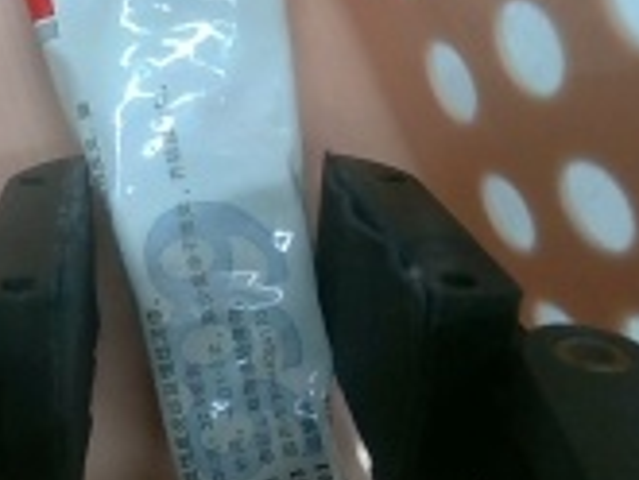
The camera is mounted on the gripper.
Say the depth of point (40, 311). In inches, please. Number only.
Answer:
2.7
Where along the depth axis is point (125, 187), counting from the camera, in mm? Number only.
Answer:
90
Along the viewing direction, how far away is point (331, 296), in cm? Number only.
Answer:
9.7
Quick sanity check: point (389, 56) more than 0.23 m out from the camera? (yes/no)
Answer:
No.
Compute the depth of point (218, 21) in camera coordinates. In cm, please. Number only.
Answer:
9.1
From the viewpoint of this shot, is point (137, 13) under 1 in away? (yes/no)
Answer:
No.
